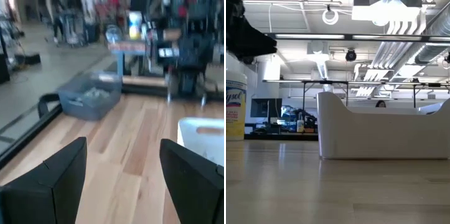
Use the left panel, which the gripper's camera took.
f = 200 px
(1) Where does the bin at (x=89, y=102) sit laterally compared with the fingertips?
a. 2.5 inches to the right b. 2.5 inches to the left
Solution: b
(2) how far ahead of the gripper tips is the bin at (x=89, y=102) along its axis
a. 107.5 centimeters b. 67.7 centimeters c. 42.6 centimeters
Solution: c
